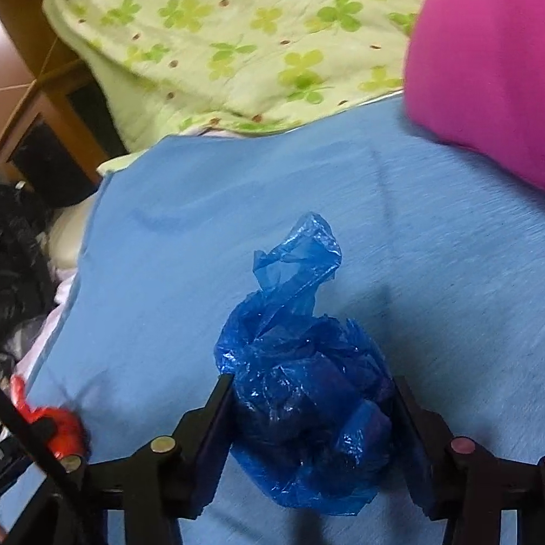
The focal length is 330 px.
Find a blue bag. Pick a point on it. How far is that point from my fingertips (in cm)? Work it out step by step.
Where the fingertips would meet: at (311, 384), depth ≈ 12.9 cm
Blue bag: at (313, 383), depth ≈ 10.1 cm
Ahead = object depth − fingertip depth = 10.1 − 12.9 = -2.8 cm
Right of the fingertips ≈ 0.0 cm
Down from the fingertips ≈ -0.8 cm
Distance = √(ahead² + right² + down²) = √((-2.8)² + 0.0² + (-0.8)²) = 2.9 cm
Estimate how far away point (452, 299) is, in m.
0.163
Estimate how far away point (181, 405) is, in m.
0.207
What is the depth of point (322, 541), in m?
0.113
